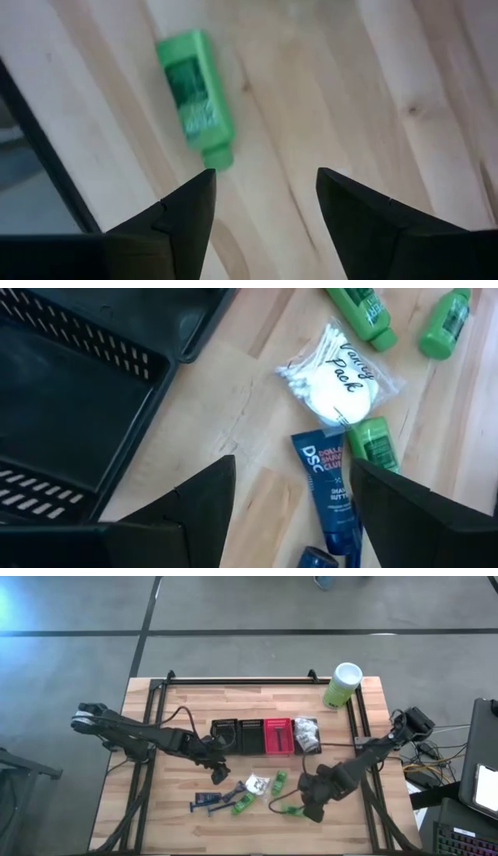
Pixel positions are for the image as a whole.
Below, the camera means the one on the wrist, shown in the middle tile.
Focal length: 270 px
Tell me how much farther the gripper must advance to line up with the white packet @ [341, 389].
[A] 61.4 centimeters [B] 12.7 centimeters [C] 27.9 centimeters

B

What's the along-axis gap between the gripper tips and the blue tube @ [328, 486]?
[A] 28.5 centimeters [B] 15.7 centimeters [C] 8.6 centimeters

C

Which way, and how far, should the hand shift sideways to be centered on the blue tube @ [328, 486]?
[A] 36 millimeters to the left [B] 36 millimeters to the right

B

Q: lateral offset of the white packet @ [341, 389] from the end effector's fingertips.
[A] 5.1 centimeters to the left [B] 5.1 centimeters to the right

B

